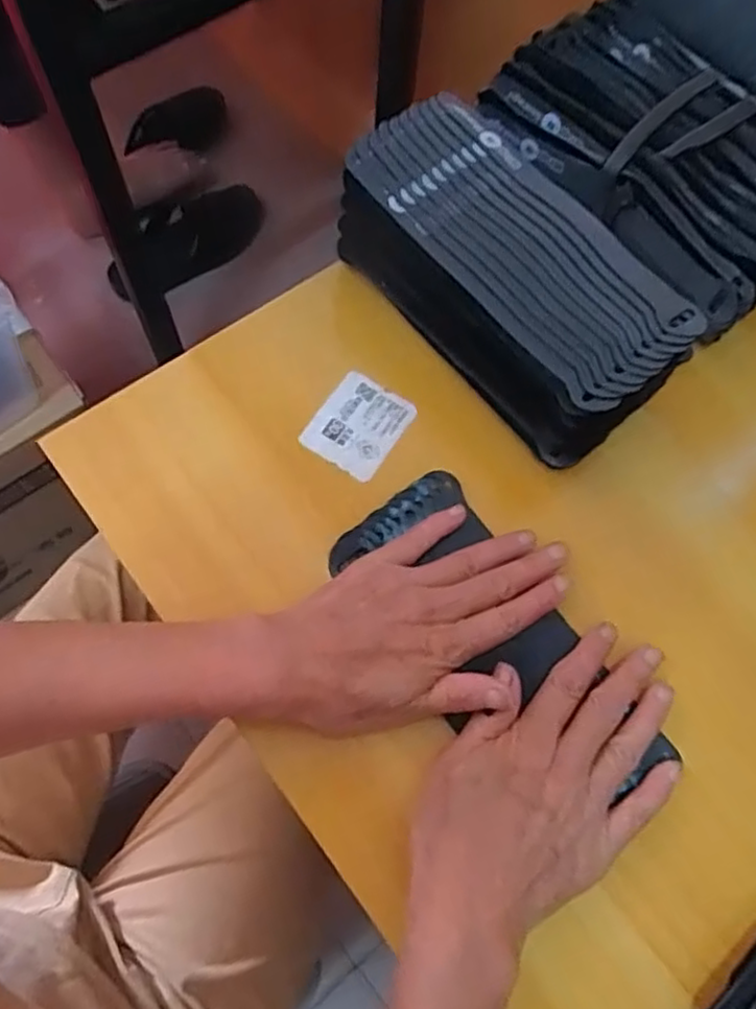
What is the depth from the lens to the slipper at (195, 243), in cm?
105.2
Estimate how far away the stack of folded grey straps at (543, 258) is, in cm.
40.2
